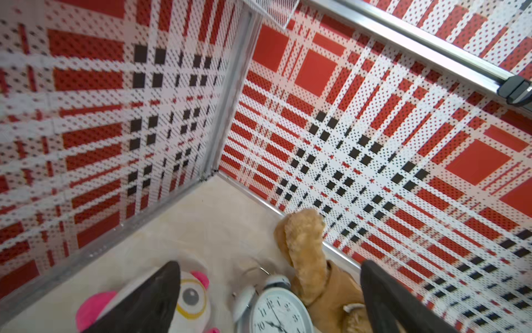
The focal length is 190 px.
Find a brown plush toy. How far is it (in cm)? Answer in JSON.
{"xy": [325, 288], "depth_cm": 30.2}
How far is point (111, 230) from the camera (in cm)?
37.1
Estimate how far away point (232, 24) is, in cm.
37.6
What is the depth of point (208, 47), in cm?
35.1
